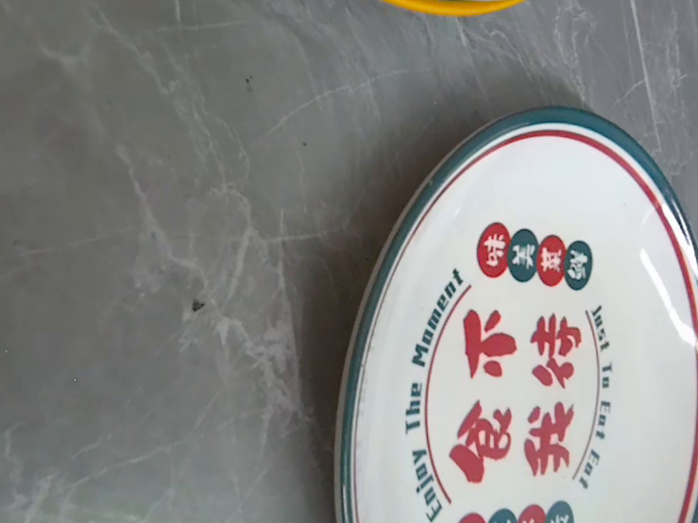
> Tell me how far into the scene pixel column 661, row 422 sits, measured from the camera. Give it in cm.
Around 27.0 cm
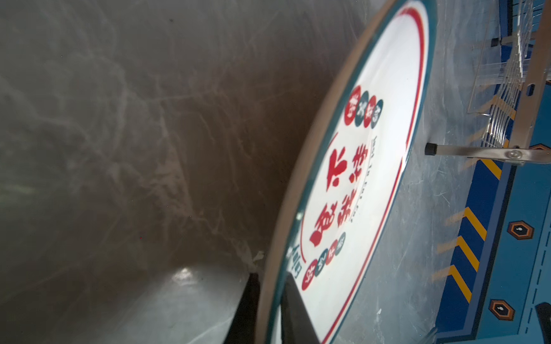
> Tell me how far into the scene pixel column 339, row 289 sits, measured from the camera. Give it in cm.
Around 18.0 cm
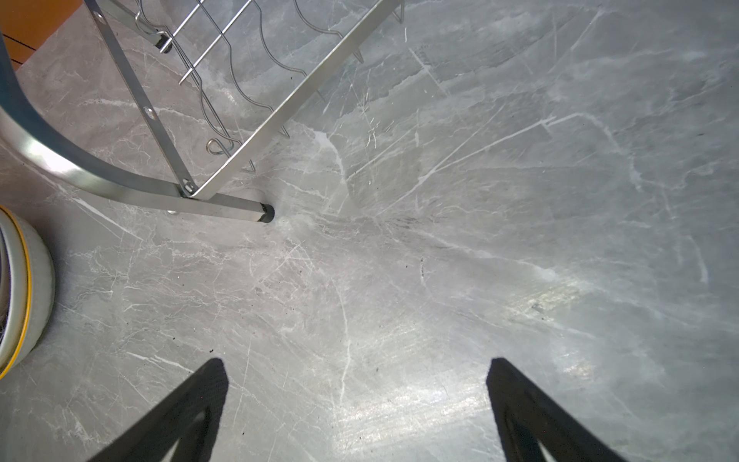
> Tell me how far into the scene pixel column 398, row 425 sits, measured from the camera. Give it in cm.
Around 19.8 cm
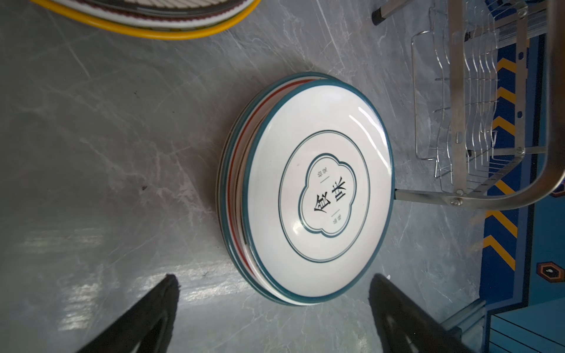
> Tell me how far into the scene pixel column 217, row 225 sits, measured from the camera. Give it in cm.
Around 16.7 cm
